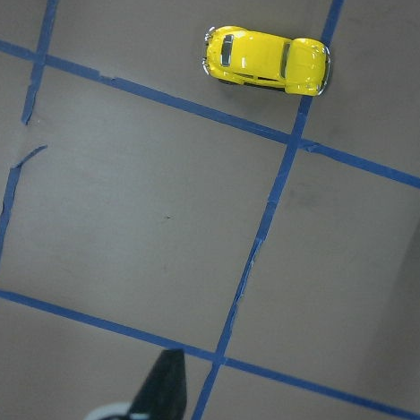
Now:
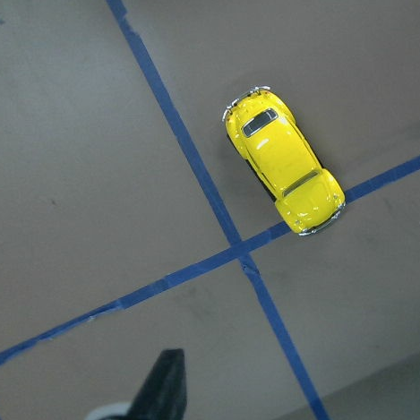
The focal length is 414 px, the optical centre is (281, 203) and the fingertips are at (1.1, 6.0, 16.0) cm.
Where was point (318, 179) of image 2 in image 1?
[293, 47]
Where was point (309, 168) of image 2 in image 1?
[281, 44]
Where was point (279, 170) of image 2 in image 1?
[264, 63]
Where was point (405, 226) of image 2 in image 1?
[378, 25]
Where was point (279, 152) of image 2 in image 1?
[255, 53]
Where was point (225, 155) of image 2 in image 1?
[229, 94]
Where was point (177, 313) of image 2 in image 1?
[296, 214]
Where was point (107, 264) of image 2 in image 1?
[229, 224]
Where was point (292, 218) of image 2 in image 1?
[304, 87]
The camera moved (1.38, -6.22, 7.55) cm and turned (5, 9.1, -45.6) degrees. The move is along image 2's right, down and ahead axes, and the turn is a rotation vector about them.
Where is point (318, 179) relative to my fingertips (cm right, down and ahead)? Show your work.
Same point in image 1: (293, 47)
Lens distortion: small
With the camera's turn undone = (293, 47) rotated by (-5, -9.1, 45.6) degrees = (325, 114)
Shift in y = 114 - 179 = -65 px
Pixels from centre = 114 - 203 = -89 px
Depth = (focal length * move down - pixels from centre * move ahead) / shift = (414 * (-6.22) - (-89) * 7.55) / (-65) = (-2575.08 - (-671.95)) / (-65) = -1903.13 / (-65) = 29.3 cm
Right of the camera = (x - centre x) * depth / focal length = (318 - 281) * 29.3 / 414 = 2.6 cm
Down from the camera = (y - centre y) * depth / focal length = (179 - 203) * 29.3 / 414 = -1.7 cm
Offset = (right, down, depth) - fingertips = (2.6, -1.7, 29.3) - (1.1, 6.0, 16.0) = (1.5, -7.7, 13.3) cm
If I closed now, would that point be between the fingertips? no
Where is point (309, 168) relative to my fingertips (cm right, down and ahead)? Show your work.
Same point in image 1: (281, 44)
Lens distortion: small
With the camera's turn undone = (281, 44) rotated by (-5, -9.1, 45.6) degrees = (319, 103)
Shift in y = 103 - 168 = -65 px
Pixels from centre = 103 - 203 = -100 px
Depth = (focal length * move down - pixels from centre * move ahead) / shift = (414 * (-6.22) - (-100) * 7.55) / (-65) = (-2575.08 - (-755)) / (-65) = -1820.08 / (-65) = 28.0 cm
Right of the camera = (x - centre x) * depth / focal length = (309 - 281) * 28.0 / 414 = 1.9 cm
Down from the camera = (y - centre y) * depth / focal length = (168 - 203) * 28.0 / 414 = -2.4 cm
Offset = (right, down, depth) - fingertips = (1.9, -2.4, 28.0) - (1.1, 6.0, 16.0) = (0.8, -8.4, 12.0) cm
If I closed now, would that point be between the fingertips? no
